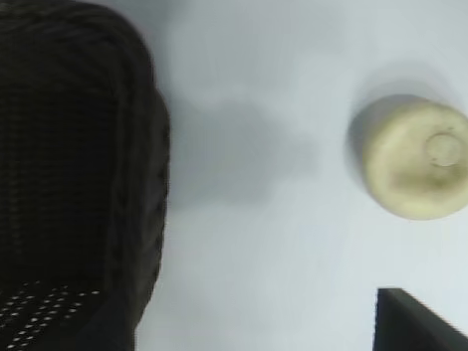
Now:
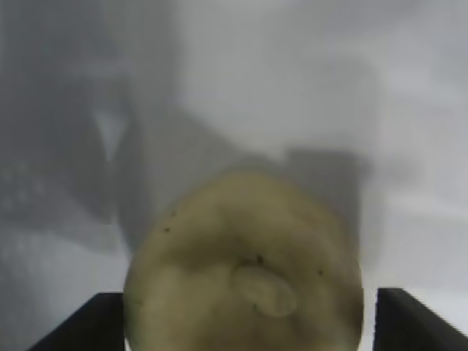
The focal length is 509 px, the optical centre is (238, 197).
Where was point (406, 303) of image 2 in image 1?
on the gripper
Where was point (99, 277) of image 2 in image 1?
[318, 156]
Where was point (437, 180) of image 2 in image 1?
out of view
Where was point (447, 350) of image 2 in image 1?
on the gripper
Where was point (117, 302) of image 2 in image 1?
on the gripper
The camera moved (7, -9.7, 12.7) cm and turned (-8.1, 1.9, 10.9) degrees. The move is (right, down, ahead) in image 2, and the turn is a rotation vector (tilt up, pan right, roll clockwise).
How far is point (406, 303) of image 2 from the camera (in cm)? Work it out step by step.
In image 1: it moves with the camera, so can't triangulate
Depth ≈ 10.7 cm
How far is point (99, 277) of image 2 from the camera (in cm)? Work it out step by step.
In image 1: (318, 156)
Lens distortion: small
With the camera's turn undone = (318, 156) rotated by (8.1, -1.9, -10.9) degrees = (286, 70)
Disparity in y = 70 - 277 = -207 px
Pixels from centre = 70 - 197 = -127 px
Depth = (focal length · move down - pixels from centre · move ahead) / disparity = (509 · (-9.7) - (-127) · 12.7) / (-207) = (-4937.3 - (-1612.9)) / (-207) = -3324.4 / (-207) = 16.1 cm
